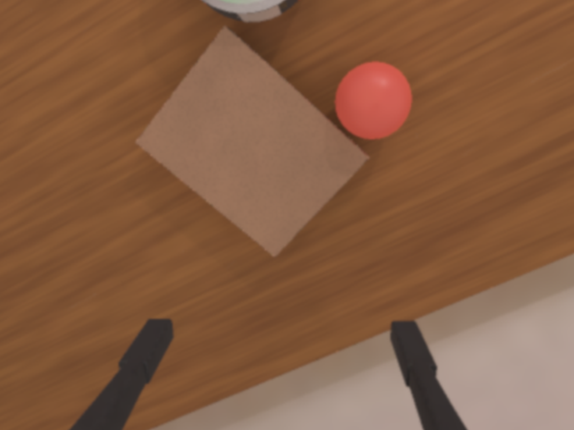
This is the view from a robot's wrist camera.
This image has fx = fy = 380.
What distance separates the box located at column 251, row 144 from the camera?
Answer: 23.8 cm
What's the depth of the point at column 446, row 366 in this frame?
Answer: 31.7 cm
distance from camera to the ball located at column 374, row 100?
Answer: 20.2 cm
